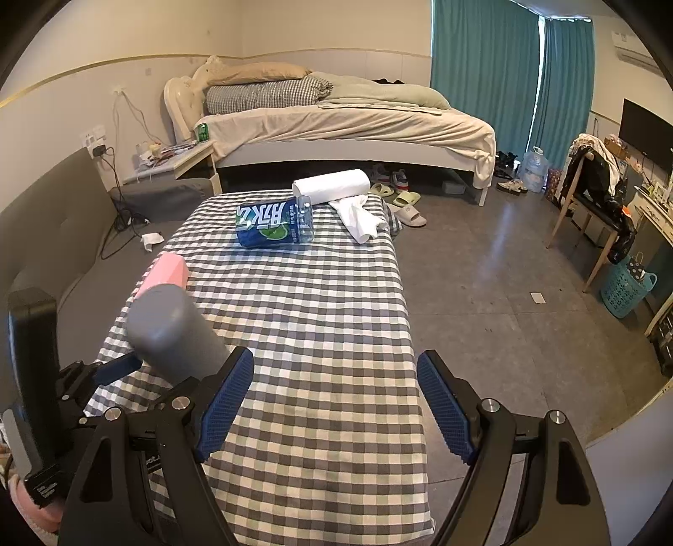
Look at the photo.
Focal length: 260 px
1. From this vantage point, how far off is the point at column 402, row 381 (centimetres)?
approximately 23.0 centimetres
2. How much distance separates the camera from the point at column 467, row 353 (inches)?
approximately 31.7 inches
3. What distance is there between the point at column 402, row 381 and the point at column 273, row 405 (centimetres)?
approximately 12.3 centimetres
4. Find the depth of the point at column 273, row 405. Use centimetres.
approximately 21.3 centimetres
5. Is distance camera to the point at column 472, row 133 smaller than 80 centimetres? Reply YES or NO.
NO
